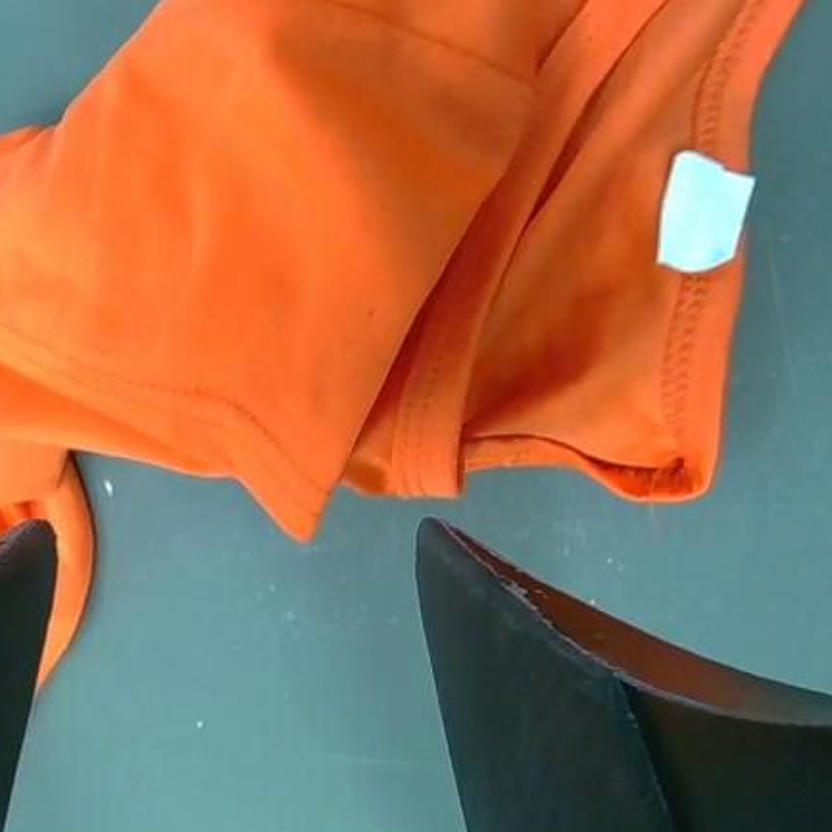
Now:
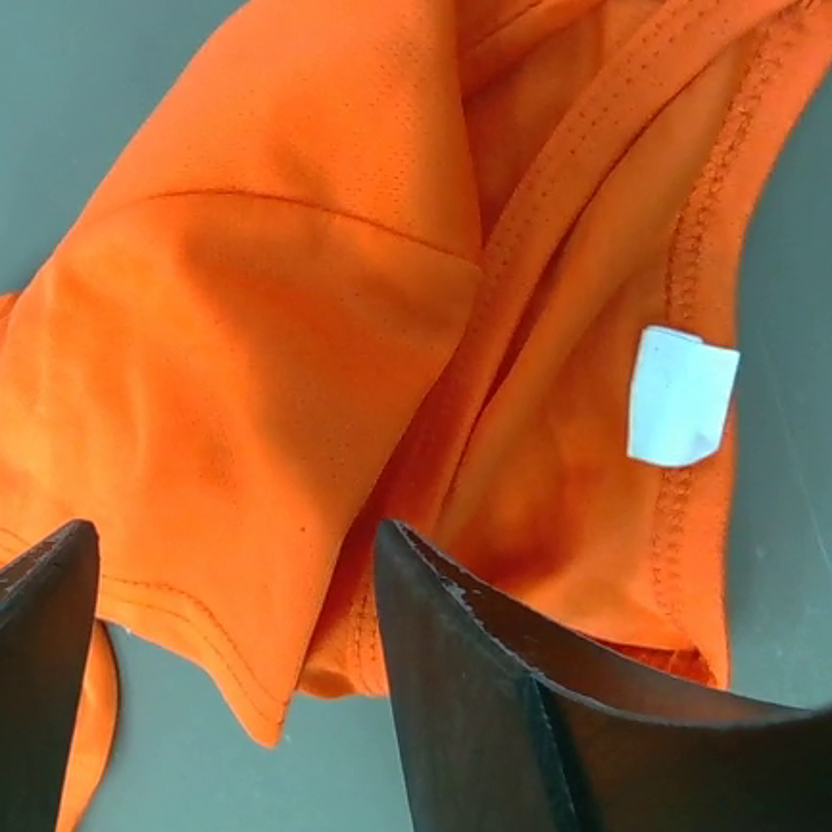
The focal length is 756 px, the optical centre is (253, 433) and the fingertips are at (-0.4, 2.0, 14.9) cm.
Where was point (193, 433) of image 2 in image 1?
[256, 235]
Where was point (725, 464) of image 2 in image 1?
[736, 273]
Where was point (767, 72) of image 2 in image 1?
out of view
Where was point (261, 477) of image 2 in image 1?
[326, 273]
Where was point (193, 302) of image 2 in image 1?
[272, 101]
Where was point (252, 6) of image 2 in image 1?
out of view
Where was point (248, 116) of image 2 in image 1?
out of view
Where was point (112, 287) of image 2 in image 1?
[182, 87]
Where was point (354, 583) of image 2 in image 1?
[406, 376]
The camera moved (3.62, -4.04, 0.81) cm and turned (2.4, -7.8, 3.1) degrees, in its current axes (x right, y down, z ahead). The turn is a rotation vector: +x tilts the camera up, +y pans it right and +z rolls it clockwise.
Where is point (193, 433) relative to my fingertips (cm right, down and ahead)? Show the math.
Match in image 1: (256, 235)
Lens distortion: small
Without the rotation = (256, 235) rotated by (-2.4, 7.8, -3.1) degrees = (349, 264)
Disparity in y = 264 - 433 = -169 px
Pixels from centre = 264 - 433 = -169 px
Depth = (focal length × move down - pixels from centre × move ahead) / disparity = (756 × (-4.04) - (-169) × 0.81) / (-169) = (-3054.24 - (-136.89)) / (-169) = -2917.35 / (-169) = 17.3 cm
Right of the camera = (x - centre x) × depth / focal length = (193 - 253) × 17.3 / 756 = -1.4 cm
Down from the camera = (y - centre y) × depth / focal length = (433 - 433) × 17.3 / 756 = 0.0 cm
Offset = (right, down, depth) - fingertips = (-1.4, 0.0, 17.3) - (-0.4, 2.0, 14.9) = (-1.0, -2.0, 2.4) cm
Between the fingers? no
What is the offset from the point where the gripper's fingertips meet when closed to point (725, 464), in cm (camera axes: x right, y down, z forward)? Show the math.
Match in image 1: (736, 273)
Lens distortion: small
Without the rotation = (736, 273) rotated by (-2.4, 7.8, -3.1) degrees = (880, 260)
Disparity in y = 260 - 464 = -204 px
Pixels from centre = 260 - 433 = -173 px
Depth = (focal length × move down - pixels from centre × move ahead) / disparity = (756 × (-4.04) - (-173) × 0.81) / (-204) = (-3054.24 - (-140.13)) / (-204) = -2914.11 / (-204) = 14.3 cm
Right of the camera = (x - centre x) × depth / focal length = (725 - 253) × 14.3 / 756 = 8.9 cm
Down from the camera = (y - centre y) × depth / focal length = (464 - 433) × 14.3 / 756 = 0.6 cm
Offset = (right, down, depth) - fingertips = (8.9, 0.6, 14.3) - (-0.4, 2.0, 14.9) = (9.3, -1.4, -0.6) cm
Between the fingers? no
